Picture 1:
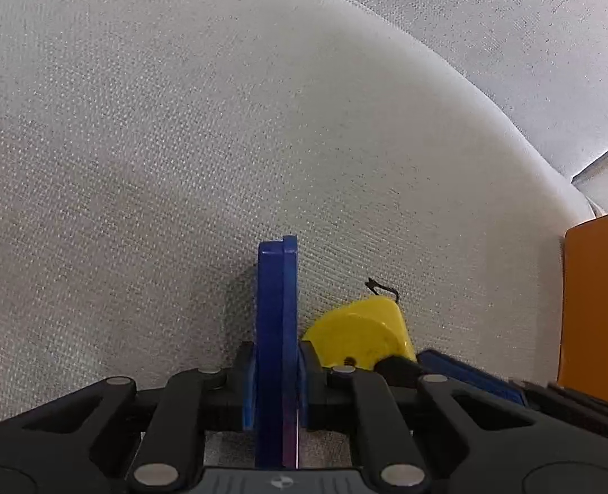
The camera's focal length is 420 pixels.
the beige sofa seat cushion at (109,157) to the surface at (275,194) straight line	73 mm.
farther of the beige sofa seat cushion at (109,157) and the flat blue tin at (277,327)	The beige sofa seat cushion.
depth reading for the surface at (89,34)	160 mm.
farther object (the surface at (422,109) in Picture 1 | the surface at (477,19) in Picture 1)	The surface at (477,19) in Picture 1.
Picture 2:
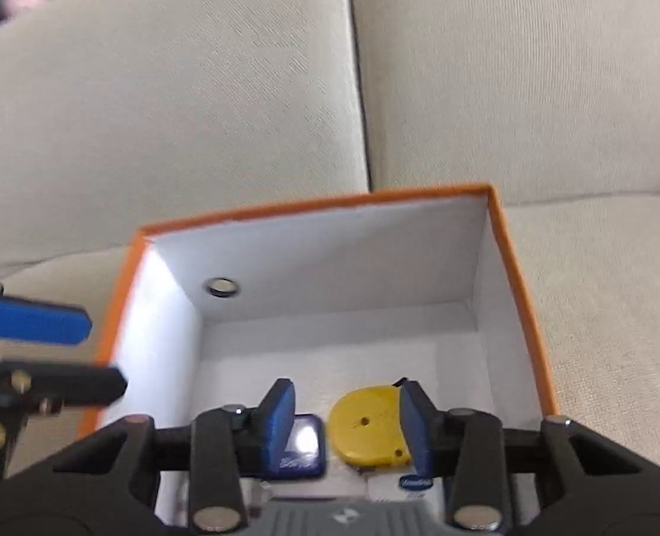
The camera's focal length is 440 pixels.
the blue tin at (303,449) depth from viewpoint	254 mm.
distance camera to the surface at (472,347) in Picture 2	283 mm.
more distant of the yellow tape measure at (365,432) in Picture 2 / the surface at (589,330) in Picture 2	The surface at (589,330) in Picture 2.
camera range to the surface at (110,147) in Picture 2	385 mm.
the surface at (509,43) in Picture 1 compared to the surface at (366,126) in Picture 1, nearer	The surface at (366,126) in Picture 1.
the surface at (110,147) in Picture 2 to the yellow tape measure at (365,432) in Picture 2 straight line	348 mm.
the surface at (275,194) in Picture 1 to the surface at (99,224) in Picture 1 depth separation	41 mm.
